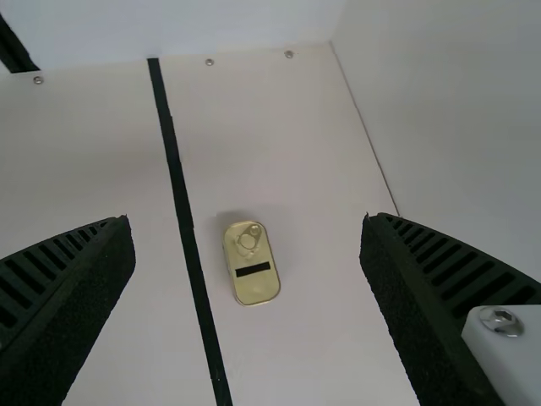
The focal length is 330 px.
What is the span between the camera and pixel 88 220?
0.434 m

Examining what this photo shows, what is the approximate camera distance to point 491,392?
5.4cm

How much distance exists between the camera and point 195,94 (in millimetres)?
525

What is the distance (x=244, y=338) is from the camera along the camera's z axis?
1.362ft

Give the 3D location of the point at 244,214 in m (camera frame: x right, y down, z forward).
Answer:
(-0.037, 0.017, 0.471)

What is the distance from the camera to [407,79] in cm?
44.3

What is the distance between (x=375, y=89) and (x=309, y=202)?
0.668 feet

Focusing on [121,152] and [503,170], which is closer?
[503,170]

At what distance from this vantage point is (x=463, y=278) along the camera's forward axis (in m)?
0.077

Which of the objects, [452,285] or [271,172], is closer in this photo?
[452,285]

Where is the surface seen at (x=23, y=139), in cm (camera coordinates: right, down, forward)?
(-34.5, -8.8, 45.7)

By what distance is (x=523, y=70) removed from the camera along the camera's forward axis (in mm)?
300

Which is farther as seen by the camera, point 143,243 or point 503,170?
point 143,243

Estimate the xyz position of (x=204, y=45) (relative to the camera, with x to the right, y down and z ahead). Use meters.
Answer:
(-0.108, -0.257, 0.539)

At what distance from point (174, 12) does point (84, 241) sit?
0.474 metres

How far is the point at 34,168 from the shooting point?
1.461 feet

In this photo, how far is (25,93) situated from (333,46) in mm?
502

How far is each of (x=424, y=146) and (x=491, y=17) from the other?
0.519 feet

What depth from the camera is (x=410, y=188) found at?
1.566ft

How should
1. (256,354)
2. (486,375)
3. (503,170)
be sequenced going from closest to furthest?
(486,375)
(503,170)
(256,354)

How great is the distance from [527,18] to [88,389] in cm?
57.6

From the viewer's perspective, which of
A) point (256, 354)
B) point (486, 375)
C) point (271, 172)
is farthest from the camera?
point (271, 172)

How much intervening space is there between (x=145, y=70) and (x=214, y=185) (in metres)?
0.225
